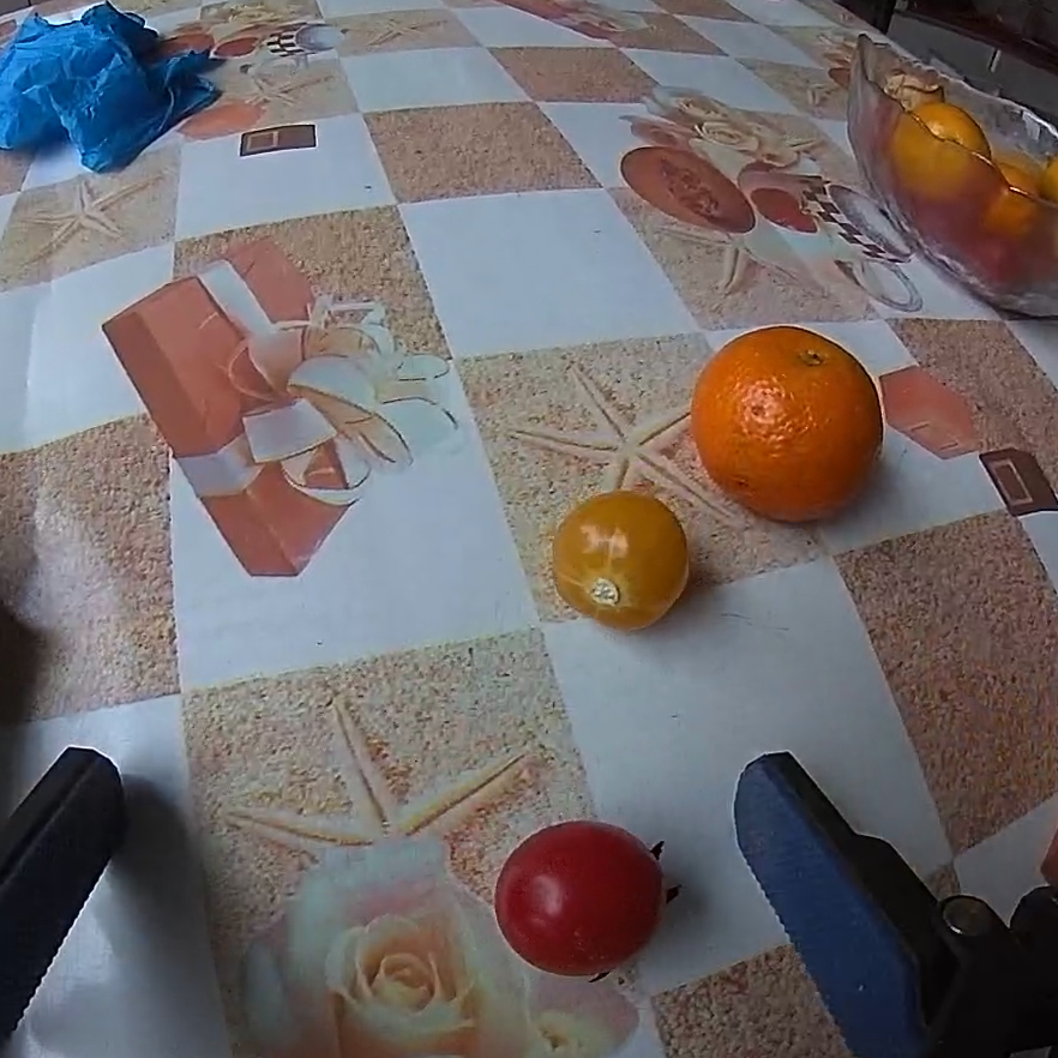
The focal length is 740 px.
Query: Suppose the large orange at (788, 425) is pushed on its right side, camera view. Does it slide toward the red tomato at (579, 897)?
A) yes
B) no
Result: A) yes
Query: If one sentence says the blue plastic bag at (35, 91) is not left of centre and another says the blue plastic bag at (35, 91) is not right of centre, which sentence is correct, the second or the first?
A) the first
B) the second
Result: B) the second
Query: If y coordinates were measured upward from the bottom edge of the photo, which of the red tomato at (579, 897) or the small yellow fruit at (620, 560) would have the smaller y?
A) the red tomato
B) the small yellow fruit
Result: A) the red tomato
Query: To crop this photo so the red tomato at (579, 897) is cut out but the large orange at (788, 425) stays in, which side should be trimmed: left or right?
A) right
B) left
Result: B) left
